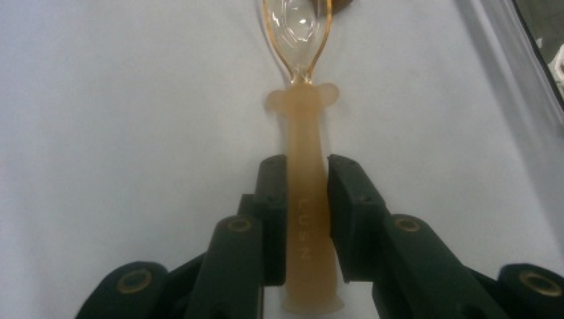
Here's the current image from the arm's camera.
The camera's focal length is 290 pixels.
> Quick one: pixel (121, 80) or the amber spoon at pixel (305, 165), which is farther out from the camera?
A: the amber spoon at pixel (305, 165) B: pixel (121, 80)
B
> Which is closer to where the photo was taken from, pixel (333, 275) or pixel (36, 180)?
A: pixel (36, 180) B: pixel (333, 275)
B
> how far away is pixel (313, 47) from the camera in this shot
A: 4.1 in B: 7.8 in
A
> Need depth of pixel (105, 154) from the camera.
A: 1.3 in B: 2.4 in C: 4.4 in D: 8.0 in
C
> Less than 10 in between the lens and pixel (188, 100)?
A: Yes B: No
A
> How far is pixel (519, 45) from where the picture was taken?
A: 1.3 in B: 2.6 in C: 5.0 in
C
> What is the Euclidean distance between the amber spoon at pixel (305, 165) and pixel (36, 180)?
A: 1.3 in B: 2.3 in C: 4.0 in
C
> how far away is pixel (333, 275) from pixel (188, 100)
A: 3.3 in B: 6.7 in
A
